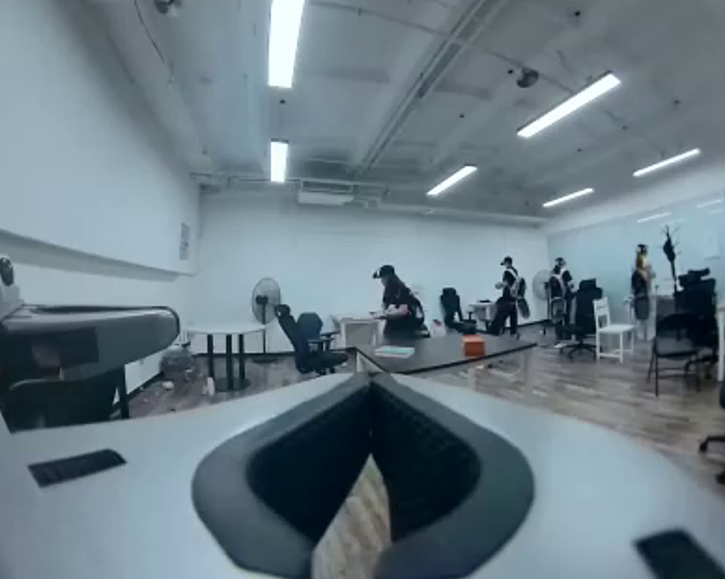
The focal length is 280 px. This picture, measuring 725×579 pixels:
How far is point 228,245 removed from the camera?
4.360 metres

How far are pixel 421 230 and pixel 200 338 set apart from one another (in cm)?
438.7

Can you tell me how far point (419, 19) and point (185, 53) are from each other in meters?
2.003

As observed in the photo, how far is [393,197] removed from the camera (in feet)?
15.378

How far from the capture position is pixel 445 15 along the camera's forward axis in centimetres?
148.1

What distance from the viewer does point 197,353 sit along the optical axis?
410.9 centimetres

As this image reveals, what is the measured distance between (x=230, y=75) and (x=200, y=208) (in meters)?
2.658

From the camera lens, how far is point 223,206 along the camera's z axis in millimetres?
4304

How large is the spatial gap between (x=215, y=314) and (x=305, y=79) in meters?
3.668

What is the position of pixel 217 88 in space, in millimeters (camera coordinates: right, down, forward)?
(-1485, -1945, 2199)

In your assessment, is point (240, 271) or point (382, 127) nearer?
point (382, 127)

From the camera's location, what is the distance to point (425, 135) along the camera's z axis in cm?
357.3

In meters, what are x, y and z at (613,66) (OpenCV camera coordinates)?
(2.639, -2.214, 1.715)

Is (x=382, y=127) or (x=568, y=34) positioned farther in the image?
(x=382, y=127)

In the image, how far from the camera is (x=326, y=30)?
66.57 inches

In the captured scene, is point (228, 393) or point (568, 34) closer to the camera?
point (568, 34)

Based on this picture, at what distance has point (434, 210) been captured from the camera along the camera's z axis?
492.3cm

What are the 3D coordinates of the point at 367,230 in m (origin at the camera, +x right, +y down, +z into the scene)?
(0.084, -1.079, 5.092)

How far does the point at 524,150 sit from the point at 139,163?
204.33 inches

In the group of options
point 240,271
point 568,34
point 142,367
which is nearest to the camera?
point 568,34

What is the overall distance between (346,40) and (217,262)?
12.255 feet

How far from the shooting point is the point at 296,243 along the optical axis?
4.700 m

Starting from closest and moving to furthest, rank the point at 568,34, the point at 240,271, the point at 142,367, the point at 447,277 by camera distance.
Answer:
the point at 568,34 < the point at 142,367 < the point at 240,271 < the point at 447,277
